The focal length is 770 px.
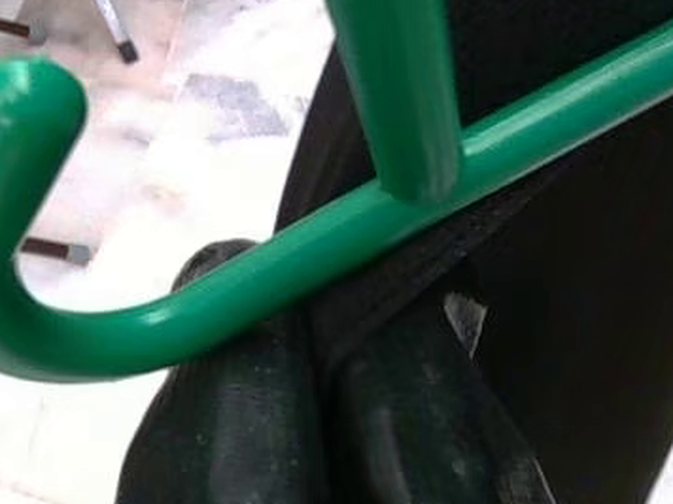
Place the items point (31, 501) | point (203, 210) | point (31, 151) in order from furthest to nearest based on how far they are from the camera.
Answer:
point (203, 210) → point (31, 501) → point (31, 151)

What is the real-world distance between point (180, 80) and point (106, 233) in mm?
254

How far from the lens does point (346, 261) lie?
0.067m

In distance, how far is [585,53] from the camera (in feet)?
0.243

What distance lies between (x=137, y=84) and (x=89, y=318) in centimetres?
104.4

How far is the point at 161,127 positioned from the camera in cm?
100.0

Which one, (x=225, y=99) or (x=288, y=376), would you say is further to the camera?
(x=225, y=99)

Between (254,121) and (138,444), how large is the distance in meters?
0.945

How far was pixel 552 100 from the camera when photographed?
0.069 m

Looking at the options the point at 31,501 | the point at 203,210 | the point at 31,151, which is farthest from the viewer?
the point at 203,210

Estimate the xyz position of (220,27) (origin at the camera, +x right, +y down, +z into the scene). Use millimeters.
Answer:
(-167, -325, 1078)

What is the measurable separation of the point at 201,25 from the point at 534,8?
42.53 inches

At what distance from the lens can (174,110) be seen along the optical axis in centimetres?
101.2

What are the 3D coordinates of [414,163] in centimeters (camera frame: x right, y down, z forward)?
(0.6, -0.7, 6.3)

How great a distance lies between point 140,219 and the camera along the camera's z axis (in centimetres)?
92.9

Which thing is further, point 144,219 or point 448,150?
point 144,219

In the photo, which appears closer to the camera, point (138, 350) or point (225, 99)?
point (138, 350)

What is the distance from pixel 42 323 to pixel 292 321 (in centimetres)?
2.1

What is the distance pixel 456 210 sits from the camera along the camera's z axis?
0.069 metres

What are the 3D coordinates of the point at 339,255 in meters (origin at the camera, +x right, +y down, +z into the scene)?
(0.000, 0.000, 0.067)

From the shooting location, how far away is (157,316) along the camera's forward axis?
0.066 m

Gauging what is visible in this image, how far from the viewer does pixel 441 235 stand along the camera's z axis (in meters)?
0.070
